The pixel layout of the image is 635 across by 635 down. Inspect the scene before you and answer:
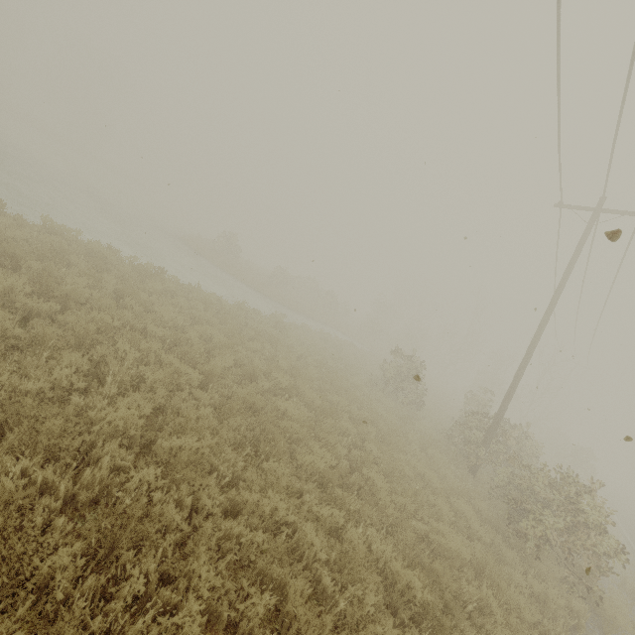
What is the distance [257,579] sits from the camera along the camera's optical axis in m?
4.22

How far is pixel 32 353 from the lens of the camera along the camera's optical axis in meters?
5.24

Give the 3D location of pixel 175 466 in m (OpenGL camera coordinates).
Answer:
(-2.04, -2.13, -4.54)

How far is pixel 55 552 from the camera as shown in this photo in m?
2.96

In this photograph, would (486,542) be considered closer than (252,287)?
Yes

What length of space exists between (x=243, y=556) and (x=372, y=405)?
9.83m

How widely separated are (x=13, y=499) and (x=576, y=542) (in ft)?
38.7

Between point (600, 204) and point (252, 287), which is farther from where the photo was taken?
point (252, 287)

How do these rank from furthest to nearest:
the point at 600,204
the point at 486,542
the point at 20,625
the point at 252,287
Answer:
the point at 252,287 > the point at 600,204 > the point at 486,542 > the point at 20,625

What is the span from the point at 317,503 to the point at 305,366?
791 cm

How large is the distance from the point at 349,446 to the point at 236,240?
2597 centimetres

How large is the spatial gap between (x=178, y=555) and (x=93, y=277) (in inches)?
309

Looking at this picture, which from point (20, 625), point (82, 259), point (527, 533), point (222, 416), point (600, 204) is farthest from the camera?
point (600, 204)

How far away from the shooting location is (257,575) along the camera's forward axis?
421cm

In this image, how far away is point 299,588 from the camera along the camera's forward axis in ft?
12.7

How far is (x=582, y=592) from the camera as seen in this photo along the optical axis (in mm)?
8688

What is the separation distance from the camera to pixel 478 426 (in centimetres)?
1383

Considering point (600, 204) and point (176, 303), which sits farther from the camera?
point (600, 204)

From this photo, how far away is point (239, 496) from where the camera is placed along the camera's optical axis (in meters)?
4.89
